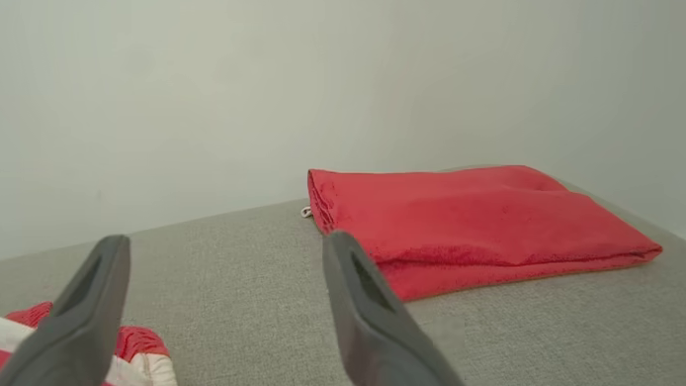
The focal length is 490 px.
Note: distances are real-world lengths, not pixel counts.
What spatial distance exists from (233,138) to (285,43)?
132mm

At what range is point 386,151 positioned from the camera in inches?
26.91

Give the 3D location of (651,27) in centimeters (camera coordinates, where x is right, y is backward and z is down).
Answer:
(39.3, -71.7, -21.2)

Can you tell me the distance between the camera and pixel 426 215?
0.369 metres

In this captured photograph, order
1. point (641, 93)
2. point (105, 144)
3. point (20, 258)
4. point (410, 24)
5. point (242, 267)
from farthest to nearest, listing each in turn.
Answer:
1. point (641, 93)
2. point (410, 24)
3. point (105, 144)
4. point (20, 258)
5. point (242, 267)

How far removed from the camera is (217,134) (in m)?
0.615

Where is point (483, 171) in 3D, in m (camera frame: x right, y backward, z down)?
(0.124, -0.470, -0.019)

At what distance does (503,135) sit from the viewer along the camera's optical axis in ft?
2.354

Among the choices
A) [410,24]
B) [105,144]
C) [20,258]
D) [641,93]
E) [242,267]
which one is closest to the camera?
[242,267]

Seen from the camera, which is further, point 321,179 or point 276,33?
point 276,33

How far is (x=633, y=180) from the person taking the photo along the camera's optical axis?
31.15 inches

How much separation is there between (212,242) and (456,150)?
40.6 centimetres

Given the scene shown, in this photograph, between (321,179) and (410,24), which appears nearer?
(321,179)

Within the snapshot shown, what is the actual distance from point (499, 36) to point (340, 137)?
0.760 feet

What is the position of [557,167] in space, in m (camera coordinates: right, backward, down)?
(0.297, -0.754, -0.034)

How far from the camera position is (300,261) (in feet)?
1.230

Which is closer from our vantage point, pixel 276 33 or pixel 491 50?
pixel 276 33

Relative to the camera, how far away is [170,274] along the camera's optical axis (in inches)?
14.40

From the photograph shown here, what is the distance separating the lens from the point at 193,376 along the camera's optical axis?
0.262 metres

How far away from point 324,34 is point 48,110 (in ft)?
1.166

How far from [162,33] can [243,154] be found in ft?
0.586

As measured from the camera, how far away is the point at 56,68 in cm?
53.9

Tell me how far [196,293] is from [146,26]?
14.56 inches
